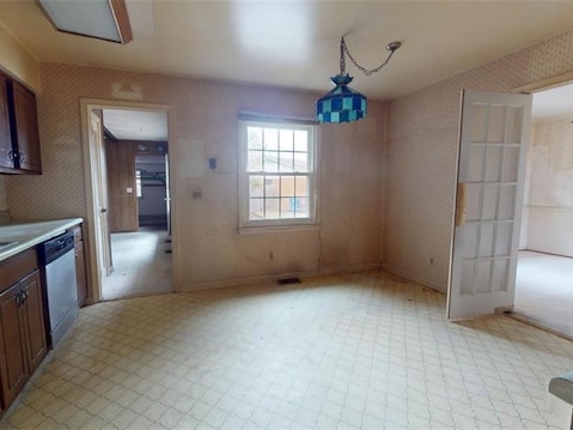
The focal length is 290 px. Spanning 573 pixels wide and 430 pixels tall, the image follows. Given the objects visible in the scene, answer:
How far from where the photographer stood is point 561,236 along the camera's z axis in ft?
17.5

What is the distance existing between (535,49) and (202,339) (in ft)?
11.9

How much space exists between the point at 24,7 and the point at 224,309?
2.74 meters

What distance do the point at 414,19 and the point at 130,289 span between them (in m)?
3.74

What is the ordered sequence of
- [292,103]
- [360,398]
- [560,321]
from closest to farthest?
[360,398], [560,321], [292,103]

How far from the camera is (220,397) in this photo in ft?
5.53

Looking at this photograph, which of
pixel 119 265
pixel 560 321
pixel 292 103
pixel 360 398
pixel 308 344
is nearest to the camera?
pixel 360 398

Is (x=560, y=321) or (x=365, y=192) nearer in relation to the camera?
(x=560, y=321)

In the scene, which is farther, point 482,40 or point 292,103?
point 292,103

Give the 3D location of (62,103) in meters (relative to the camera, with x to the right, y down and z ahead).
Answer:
(-2.17, -1.08, 2.65)

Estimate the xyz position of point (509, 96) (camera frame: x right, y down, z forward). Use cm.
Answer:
(188, -101, 266)

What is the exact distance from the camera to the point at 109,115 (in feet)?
15.2

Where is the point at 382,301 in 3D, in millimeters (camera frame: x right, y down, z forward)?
(990, 911, 3168)

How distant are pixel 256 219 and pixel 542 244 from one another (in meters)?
5.32

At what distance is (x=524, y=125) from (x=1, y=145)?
4228mm

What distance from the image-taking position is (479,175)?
2.69 metres

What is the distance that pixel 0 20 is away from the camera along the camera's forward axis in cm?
187

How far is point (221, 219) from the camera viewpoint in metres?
3.39

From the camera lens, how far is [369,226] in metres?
4.24

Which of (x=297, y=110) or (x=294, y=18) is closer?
(x=294, y=18)

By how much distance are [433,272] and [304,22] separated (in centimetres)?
301

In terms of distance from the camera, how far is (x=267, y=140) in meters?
3.63

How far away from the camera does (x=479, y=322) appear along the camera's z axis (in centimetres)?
274
